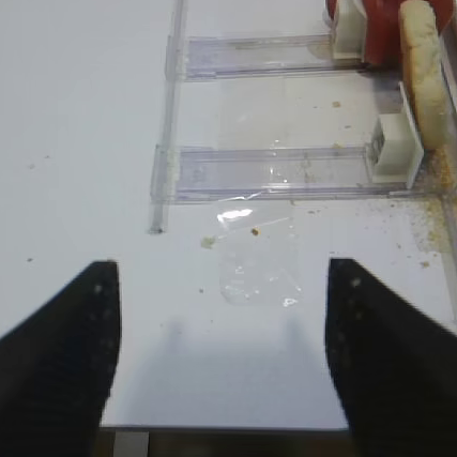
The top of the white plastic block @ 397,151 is 0.047 m above the table.
